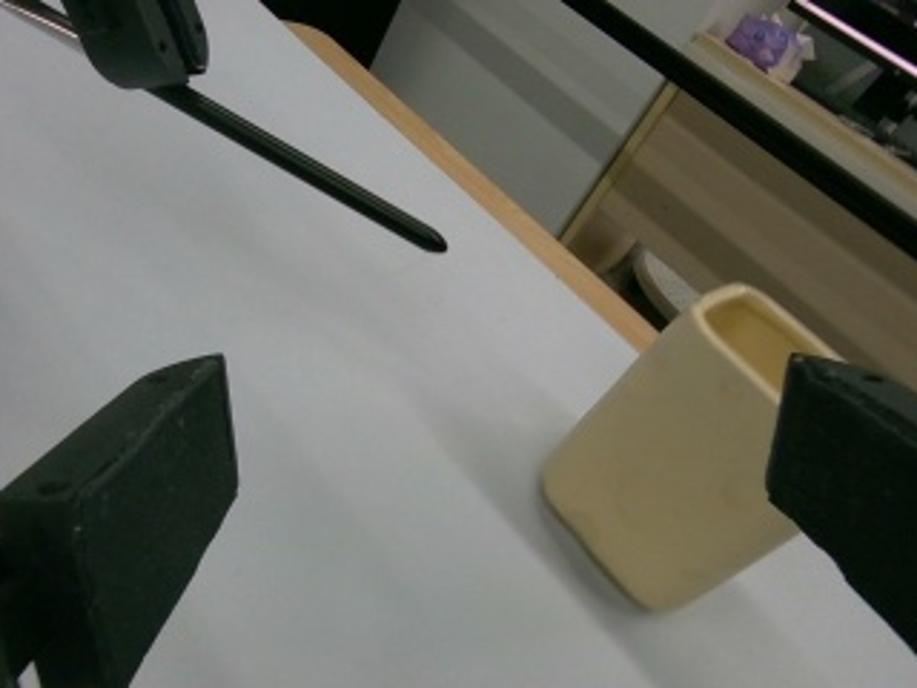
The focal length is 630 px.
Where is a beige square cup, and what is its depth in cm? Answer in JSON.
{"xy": [654, 474], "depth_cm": 22.9}
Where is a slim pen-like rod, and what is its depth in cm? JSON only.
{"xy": [179, 96], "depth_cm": 17.9}
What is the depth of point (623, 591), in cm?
25.8
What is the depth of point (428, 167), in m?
0.471
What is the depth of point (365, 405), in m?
0.267
